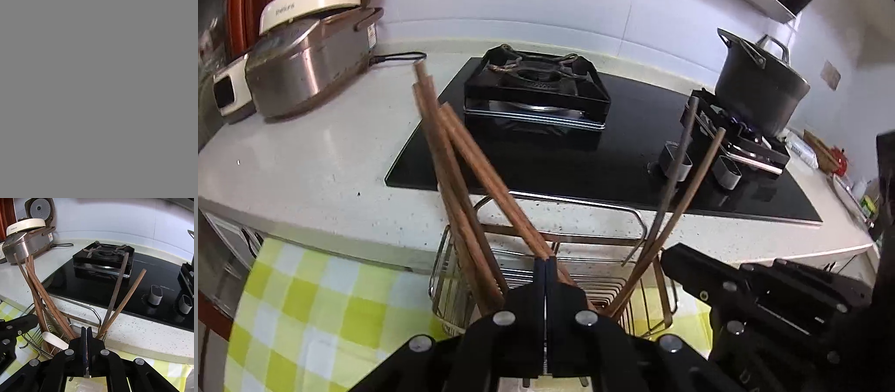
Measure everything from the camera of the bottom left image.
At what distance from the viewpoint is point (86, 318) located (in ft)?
0.774

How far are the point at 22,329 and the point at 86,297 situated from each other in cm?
19.7

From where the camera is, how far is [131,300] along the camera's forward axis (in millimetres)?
275

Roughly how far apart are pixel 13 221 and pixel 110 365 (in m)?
1.251

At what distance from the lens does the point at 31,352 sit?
0.249 meters

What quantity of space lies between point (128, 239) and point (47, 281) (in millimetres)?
528

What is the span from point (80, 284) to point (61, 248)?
1.473 feet

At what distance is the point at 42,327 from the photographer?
196mm

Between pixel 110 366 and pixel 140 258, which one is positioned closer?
pixel 110 366

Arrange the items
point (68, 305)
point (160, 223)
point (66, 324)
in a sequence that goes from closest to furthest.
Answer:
point (66, 324) → point (68, 305) → point (160, 223)

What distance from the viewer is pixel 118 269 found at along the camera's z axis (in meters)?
0.362

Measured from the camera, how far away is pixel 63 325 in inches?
7.29

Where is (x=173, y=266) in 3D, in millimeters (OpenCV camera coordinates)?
(409, -158, 481)

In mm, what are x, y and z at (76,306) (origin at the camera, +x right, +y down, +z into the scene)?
(-48, 28, 262)

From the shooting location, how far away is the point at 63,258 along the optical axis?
50.4 cm

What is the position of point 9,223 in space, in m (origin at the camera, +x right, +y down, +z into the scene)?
(-0.799, -0.725, 0.654)

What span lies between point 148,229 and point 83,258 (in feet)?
1.486

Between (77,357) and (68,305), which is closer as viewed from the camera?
(77,357)

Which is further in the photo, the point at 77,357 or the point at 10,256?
the point at 10,256

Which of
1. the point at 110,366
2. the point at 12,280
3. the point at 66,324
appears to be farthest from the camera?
the point at 12,280

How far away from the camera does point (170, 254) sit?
0.538 m

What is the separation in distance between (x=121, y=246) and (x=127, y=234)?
22.5 cm

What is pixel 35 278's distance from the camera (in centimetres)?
17.0
